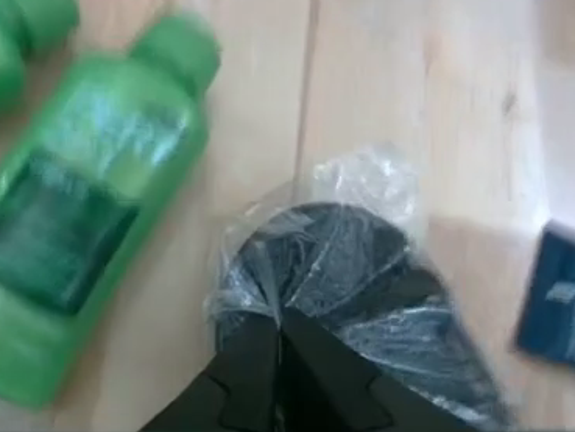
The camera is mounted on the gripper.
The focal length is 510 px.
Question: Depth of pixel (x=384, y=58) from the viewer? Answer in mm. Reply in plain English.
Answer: Pixel (x=384, y=58) appears at a camera distance of 178 mm.

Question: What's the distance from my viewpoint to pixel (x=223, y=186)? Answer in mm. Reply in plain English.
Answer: The depth of pixel (x=223, y=186) is 142 mm.

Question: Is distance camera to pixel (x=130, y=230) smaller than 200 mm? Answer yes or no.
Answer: Yes.

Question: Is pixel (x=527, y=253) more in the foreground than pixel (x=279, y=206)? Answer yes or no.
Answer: No.

